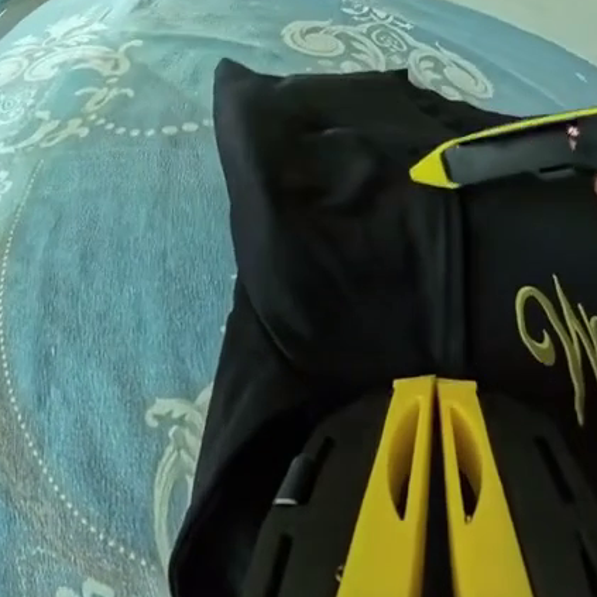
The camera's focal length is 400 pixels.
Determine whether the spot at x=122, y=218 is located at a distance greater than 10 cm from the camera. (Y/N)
Y.

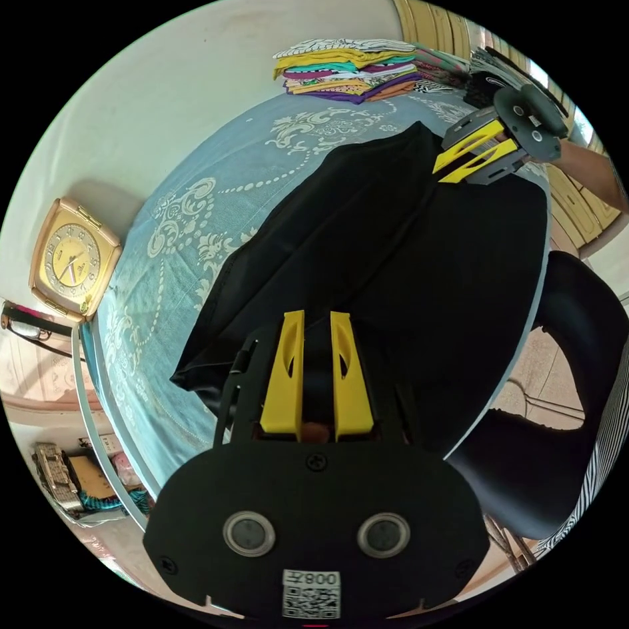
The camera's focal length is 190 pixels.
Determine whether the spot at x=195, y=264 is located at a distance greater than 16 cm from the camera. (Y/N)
Y.

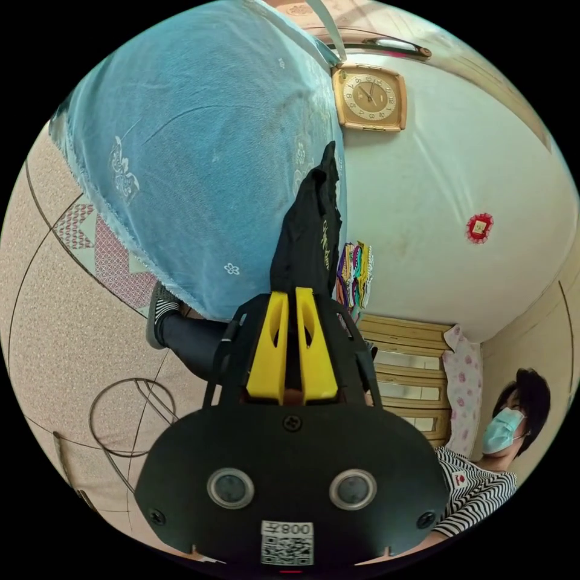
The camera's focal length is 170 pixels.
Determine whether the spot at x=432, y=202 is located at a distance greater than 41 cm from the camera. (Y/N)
Y.

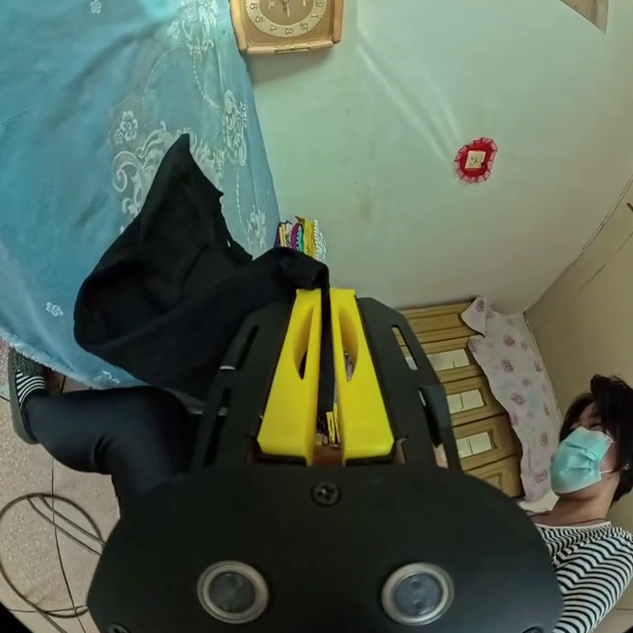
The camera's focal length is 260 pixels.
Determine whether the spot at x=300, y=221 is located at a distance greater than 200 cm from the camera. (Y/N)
N.

